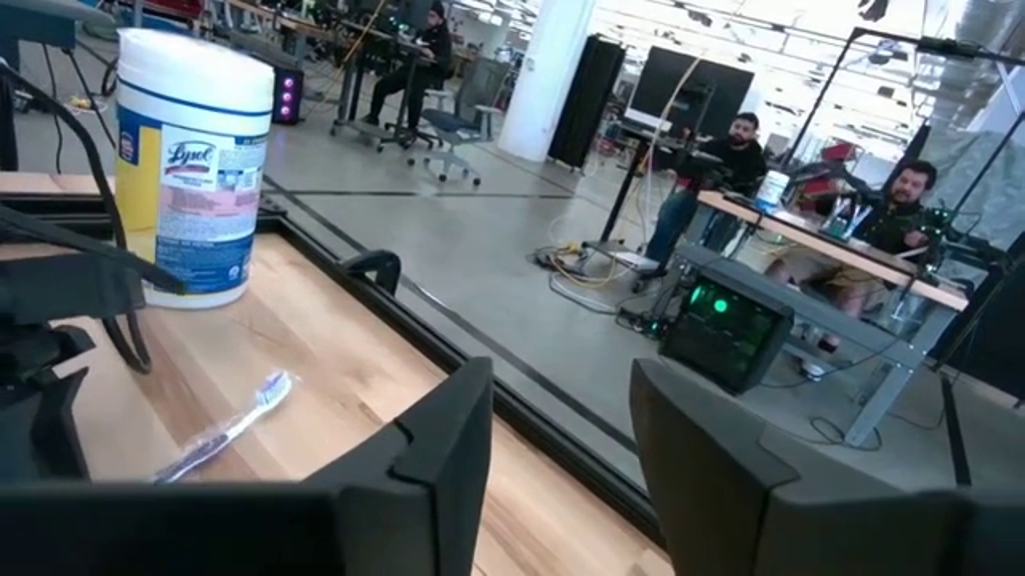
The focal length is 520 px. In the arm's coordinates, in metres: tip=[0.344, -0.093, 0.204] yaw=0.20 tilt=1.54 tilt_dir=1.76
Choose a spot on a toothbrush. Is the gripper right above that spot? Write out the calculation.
Toothbrush: at (276, 389)
Where the gripper would land: below the picture
Gap right in the picture ~ -0.140 m
Gap up in the picture ~ 0.252 m
Picture right, in the arm's axes = (cos(yaw), sin(yaw)) = (cos(0.20), sin(0.20)) = (0.980, 0.199)
Picture up, in the arm's axes = (-sin(yaw), cos(yaw)) = (-0.199, 0.980)
Move = gap right * picture right + gap up * picture up = -0.140 * (0.980, 0.199) + 0.252 * (-0.199, 0.980) = (-0.187, 0.219) m
Target = tip + move = (0.344, -0.093) + (-0.187, 0.219) = (0.157, 0.126) m
Distance to move = sqrt((-0.187)**2 + 0.219**2) = 0.288 m
Lined up (within 0.02 m)? 0.288 >= 0.02, so no
